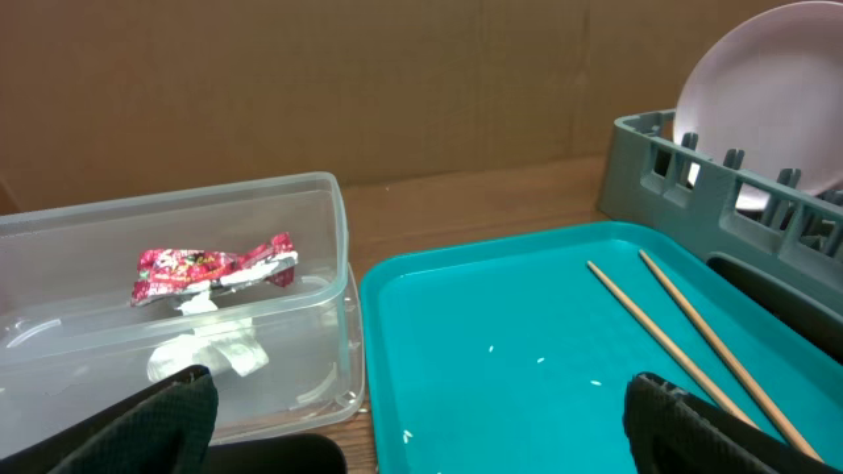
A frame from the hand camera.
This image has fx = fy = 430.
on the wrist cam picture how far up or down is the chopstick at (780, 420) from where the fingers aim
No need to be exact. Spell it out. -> down fourteen centimetres
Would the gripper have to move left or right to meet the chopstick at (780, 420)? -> right
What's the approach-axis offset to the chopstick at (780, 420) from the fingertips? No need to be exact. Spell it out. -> eleven centimetres
